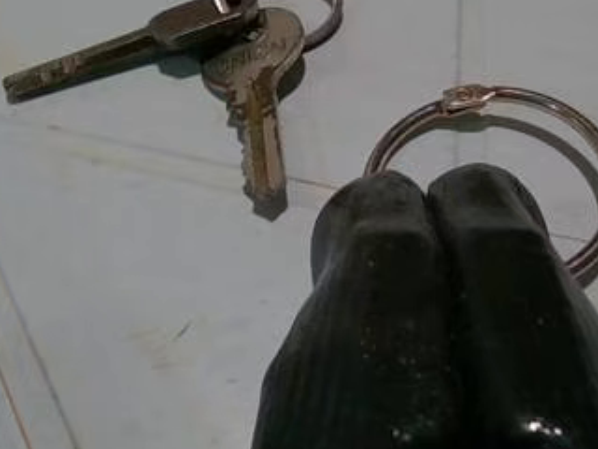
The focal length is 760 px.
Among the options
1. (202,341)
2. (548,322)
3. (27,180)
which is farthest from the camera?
(27,180)

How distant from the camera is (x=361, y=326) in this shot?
0.068 meters

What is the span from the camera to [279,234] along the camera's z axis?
115 millimetres

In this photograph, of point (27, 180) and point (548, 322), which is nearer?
point (548, 322)

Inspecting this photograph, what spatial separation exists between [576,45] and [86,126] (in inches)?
3.55

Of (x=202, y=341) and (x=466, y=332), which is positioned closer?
(x=466, y=332)

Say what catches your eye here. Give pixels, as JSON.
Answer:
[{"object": "larger loose ring", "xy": [466, 100]}]

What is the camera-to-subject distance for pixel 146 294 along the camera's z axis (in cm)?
11.0

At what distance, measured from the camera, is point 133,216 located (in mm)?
119

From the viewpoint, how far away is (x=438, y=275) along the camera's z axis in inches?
2.99

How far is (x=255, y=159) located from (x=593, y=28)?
72 millimetres

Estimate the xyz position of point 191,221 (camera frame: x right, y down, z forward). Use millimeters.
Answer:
(-16, -1, 118)

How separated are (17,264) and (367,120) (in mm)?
59

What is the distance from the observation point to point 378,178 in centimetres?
10.5

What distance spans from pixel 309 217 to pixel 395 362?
0.179 feet

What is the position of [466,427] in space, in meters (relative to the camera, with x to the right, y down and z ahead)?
(0.014, 0.017, 0.062)

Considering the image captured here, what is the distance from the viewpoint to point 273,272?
0.363 ft

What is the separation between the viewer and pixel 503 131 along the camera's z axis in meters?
0.124
